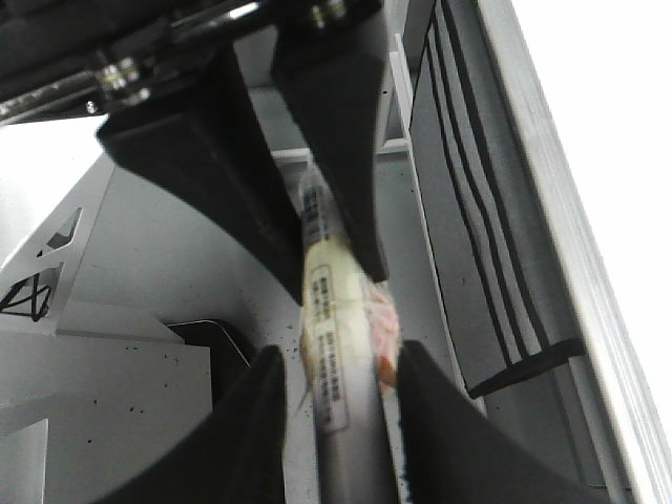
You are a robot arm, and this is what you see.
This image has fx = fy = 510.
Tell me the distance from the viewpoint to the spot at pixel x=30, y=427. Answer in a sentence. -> The range from the camera to the spot at pixel x=30, y=427 is 49.6cm.
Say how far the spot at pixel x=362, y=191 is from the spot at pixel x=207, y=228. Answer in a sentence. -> The Euclidean distance from the spot at pixel x=362, y=191 to the spot at pixel x=207, y=228 measures 117.1cm.
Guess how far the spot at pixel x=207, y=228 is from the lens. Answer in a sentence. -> The distance between the lens and the spot at pixel x=207, y=228 is 124.3cm.
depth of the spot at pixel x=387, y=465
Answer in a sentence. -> From the lens, the spot at pixel x=387, y=465 is about 9.5cm away.
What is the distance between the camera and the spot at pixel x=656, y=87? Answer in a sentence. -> In this image, the depth of the spot at pixel x=656, y=87 is roughly 25.1cm.
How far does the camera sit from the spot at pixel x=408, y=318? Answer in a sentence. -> The spot at pixel x=408, y=318 is at a depth of 112.2cm.
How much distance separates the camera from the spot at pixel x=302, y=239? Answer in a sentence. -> The spot at pixel x=302, y=239 lies at roughly 14.3cm from the camera.
